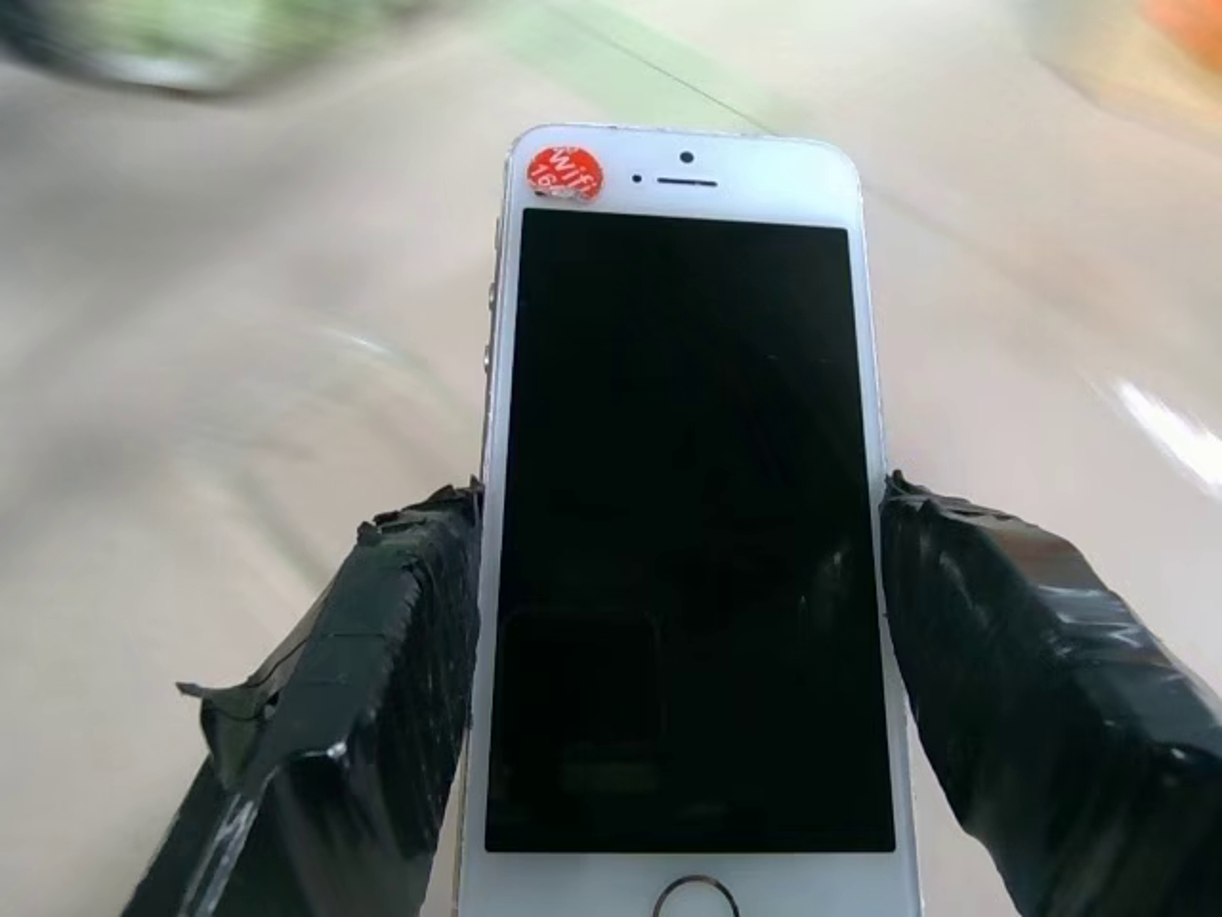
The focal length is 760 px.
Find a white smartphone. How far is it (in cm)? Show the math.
Pixel: (686, 518)
Endpoints: (485, 520), (877, 520)
Size in the image = 877 − 485 = 392 px
Physical size ≈ 5.1 cm
Depth = focal length × physical size / size in the image = 760 × 5.1 / 392 = 9.9 cm
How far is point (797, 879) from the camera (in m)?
0.087
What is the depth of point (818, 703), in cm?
9.1
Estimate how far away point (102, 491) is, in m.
0.179
